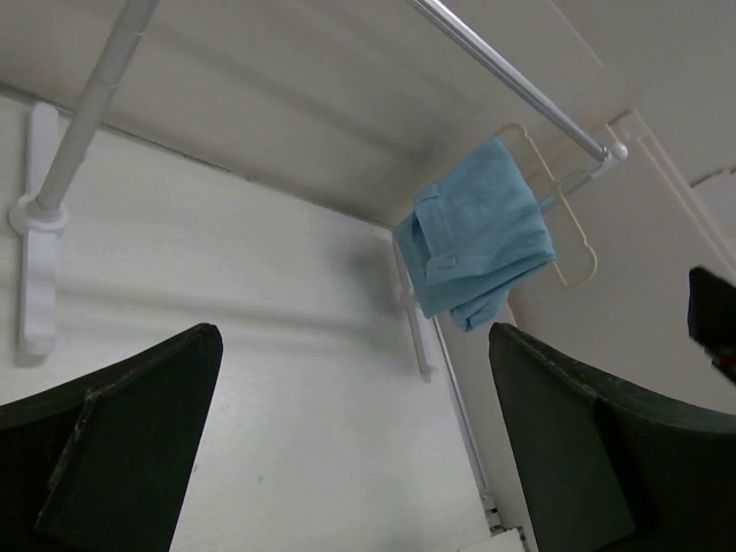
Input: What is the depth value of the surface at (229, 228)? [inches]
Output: 30.1 inches
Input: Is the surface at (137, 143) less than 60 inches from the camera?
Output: yep
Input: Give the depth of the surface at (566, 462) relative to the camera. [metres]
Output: 0.093 metres
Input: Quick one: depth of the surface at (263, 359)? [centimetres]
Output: 68.7 centimetres
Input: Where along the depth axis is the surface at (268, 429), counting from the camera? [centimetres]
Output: 63.8 centimetres
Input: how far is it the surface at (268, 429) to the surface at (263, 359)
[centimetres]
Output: 10.6 centimetres
